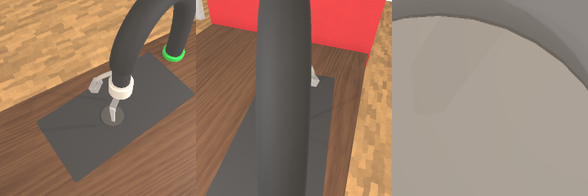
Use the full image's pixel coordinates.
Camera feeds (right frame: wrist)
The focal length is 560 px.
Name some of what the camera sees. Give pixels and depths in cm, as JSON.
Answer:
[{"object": "coaster", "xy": [446, 169], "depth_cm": 13.8}]

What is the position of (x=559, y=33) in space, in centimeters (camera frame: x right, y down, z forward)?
(1.6, -1.5, 13.0)

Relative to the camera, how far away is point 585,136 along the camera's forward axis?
13.2 cm

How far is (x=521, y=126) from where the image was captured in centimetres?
13.3

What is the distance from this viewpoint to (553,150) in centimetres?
13.4

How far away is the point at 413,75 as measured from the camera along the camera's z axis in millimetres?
131

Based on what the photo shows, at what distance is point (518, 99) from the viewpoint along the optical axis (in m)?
0.131

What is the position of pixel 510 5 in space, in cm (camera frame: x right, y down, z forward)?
(0.5, -2.1, 12.8)

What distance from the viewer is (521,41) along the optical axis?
0.127 metres

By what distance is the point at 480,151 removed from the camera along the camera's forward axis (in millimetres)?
136

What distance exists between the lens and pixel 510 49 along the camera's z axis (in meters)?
0.127
